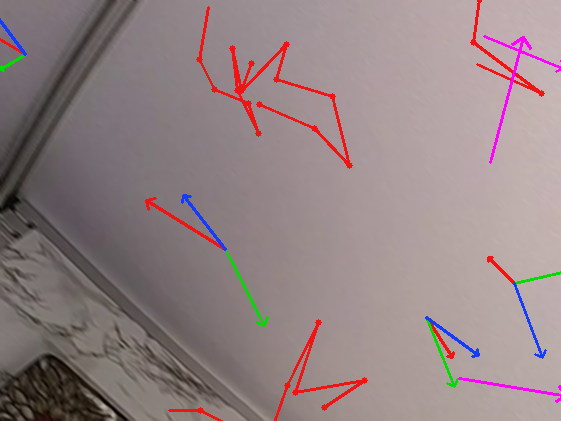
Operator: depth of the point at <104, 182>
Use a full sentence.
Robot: The distance from the camera to the point at <104, 182> comes out to 54.1 cm.
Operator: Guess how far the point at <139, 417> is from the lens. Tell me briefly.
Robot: The point at <139, 417> sits 46.4 cm from the camera.
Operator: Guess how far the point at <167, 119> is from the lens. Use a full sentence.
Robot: From the viewpoint of this photo, the point at <167, 119> is 50.4 cm away.
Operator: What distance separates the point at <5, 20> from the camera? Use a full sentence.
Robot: Along the camera's viewing axis, the point at <5, 20> is 34.3 cm out.
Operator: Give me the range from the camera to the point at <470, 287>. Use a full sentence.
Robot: In camera coordinates, the point at <470, 287> has a depth of 50.1 cm.
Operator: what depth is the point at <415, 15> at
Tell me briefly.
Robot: The depth of the point at <415, 15> is 42.8 cm.
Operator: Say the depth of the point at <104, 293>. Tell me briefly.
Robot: The point at <104, 293> sits 54.5 cm from the camera.
